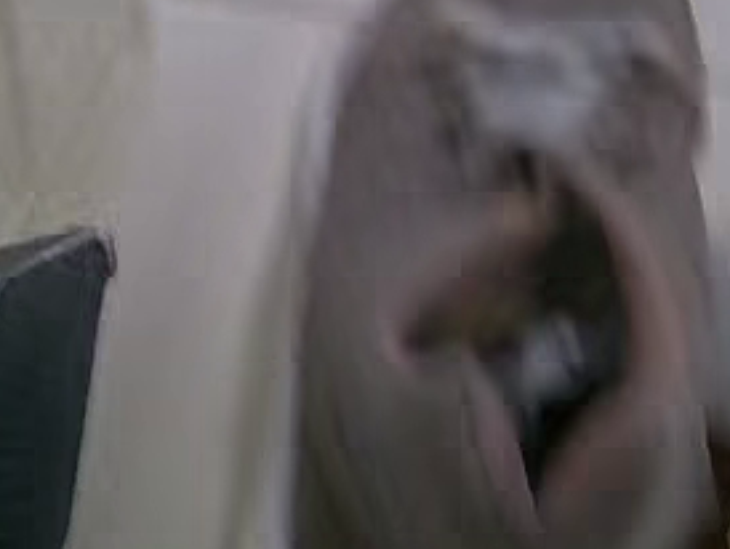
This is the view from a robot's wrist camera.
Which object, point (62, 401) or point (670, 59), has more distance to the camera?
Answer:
point (670, 59)
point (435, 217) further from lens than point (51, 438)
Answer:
Yes
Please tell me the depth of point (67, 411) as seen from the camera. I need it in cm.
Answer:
9.2
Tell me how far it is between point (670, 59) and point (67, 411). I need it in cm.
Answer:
14.3
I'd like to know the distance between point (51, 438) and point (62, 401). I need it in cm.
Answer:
0.5
